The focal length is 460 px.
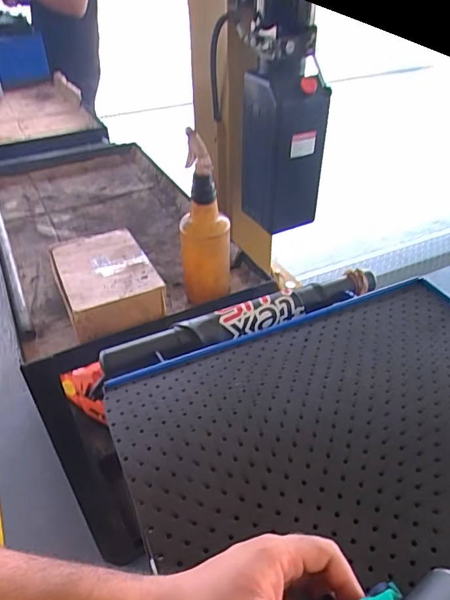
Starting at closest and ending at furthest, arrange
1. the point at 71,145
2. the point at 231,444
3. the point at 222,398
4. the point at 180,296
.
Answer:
the point at 231,444 < the point at 222,398 < the point at 180,296 < the point at 71,145

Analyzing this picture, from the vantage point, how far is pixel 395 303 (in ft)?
2.04

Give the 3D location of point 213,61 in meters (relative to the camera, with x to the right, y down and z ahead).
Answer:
(-0.030, -0.628, 1.216)

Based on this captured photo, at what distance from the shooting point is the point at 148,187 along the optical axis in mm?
1266

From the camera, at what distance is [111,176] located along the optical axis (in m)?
1.33

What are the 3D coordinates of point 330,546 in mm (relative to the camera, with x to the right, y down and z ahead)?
(70, 164, 307)

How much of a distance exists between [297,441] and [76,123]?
1.58m

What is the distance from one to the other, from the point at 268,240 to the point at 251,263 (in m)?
0.70

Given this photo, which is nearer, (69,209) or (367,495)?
(367,495)

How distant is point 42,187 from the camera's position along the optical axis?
1282 mm

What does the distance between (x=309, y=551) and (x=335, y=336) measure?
0.30 m

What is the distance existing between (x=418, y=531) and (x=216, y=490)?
0.17 metres

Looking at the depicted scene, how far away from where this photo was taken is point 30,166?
1.39 m

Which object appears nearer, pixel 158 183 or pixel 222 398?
pixel 222 398

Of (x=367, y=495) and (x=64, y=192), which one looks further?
(x=64, y=192)

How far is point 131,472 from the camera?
16.21 inches

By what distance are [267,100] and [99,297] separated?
0.76m

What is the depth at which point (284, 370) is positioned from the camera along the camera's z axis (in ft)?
1.68

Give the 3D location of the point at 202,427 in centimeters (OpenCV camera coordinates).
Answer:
(-2.2, 12.4, 44.6)

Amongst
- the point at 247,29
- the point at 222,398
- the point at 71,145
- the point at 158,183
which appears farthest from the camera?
the point at 71,145

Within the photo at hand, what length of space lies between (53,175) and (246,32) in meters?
0.65

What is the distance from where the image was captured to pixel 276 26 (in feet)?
3.64

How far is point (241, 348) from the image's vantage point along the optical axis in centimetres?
55.8
